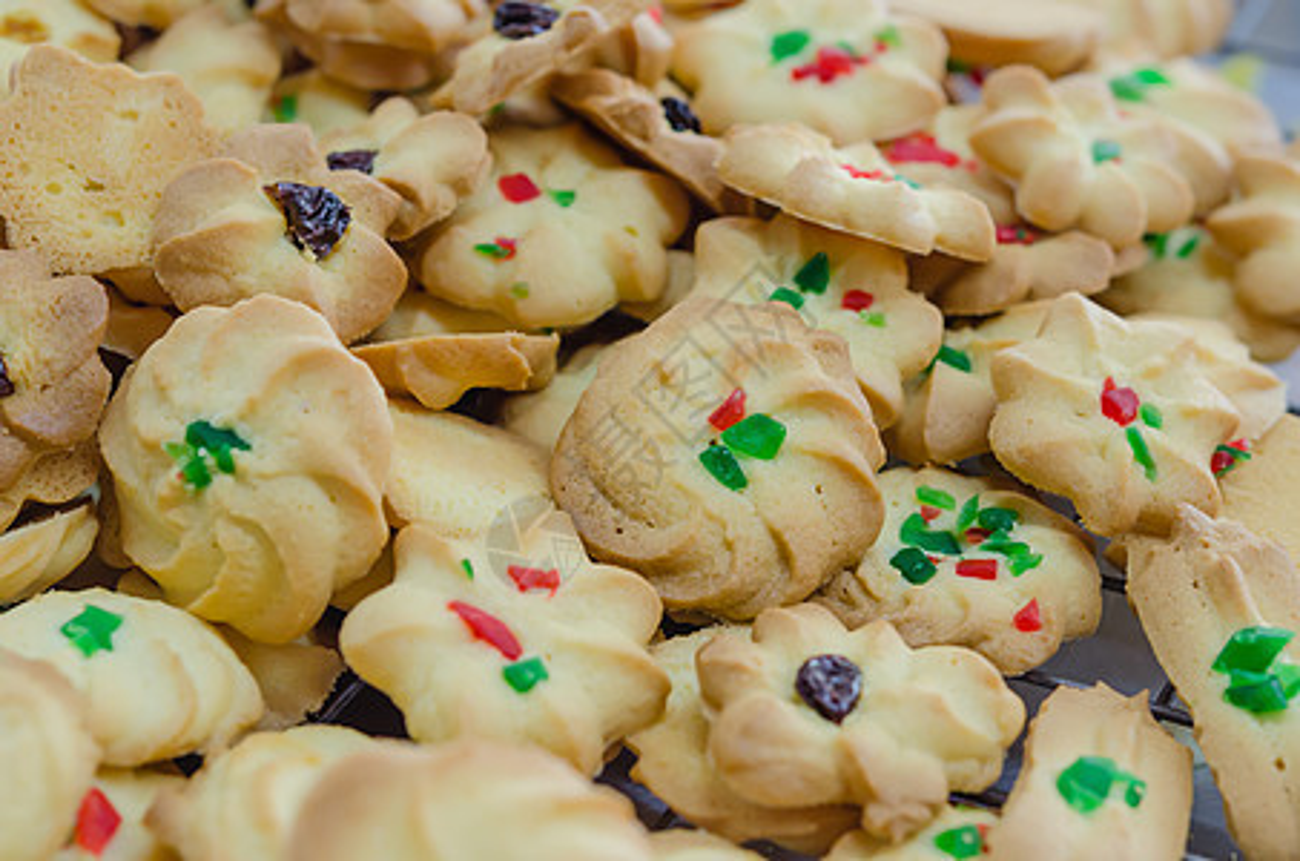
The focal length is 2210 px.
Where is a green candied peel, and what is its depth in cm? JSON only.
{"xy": [1097, 784], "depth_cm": 29.4}
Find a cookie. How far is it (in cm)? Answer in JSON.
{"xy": [251, 466], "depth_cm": 30.4}
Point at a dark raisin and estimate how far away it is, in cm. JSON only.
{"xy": [311, 216], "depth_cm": 33.5}
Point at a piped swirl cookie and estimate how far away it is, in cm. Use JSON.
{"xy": [724, 457], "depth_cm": 32.7}
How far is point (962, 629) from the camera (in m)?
0.325
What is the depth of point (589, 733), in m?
0.297
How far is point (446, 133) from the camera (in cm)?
36.0
